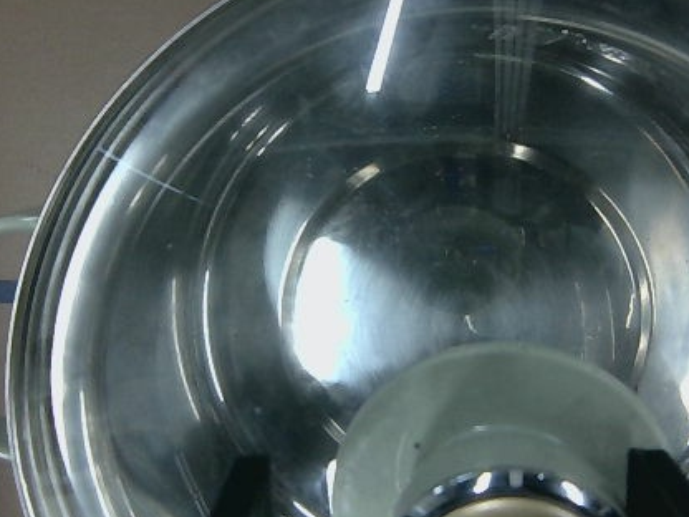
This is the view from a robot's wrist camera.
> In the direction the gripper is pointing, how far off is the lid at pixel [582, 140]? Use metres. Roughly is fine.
0.11 m
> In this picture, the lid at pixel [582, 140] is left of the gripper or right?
right
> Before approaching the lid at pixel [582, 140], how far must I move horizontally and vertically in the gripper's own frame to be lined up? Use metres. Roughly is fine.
0.05 m right, 0.07 m up
